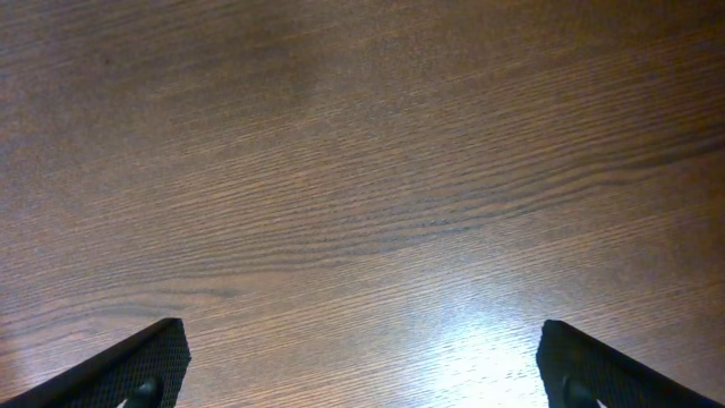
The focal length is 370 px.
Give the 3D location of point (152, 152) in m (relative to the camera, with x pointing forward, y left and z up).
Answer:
(0.235, 0.133, 0.032)

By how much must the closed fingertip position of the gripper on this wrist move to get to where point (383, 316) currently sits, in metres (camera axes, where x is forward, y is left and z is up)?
(0.149, -0.016, -0.041)

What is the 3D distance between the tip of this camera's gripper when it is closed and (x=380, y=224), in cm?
14.8

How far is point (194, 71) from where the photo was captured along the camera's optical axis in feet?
0.763

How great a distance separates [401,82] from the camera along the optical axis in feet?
0.774

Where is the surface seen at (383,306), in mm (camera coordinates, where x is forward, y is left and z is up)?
(244, -16, -69)

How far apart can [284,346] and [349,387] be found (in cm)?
5.2

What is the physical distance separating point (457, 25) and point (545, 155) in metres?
0.102

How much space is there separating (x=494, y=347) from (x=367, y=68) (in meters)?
0.203

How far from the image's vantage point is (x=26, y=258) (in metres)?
0.237

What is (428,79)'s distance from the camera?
0.775 feet

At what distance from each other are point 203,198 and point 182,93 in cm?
6.8

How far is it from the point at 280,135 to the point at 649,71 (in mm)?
245

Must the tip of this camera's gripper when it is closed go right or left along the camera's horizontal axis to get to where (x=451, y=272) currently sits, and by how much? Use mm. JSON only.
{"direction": "right", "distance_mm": 61}

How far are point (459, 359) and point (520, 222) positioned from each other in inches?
3.97

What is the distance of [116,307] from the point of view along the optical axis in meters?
0.240

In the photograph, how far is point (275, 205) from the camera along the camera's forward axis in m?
0.239

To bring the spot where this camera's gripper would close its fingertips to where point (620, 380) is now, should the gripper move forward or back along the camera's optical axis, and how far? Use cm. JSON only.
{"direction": "back", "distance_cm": 2.9}

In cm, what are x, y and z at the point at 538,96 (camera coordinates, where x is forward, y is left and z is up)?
(23.8, -11.7, 6.9)

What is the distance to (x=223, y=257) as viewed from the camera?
240 millimetres

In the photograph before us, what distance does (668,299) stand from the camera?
0.248 m

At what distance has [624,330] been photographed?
249mm
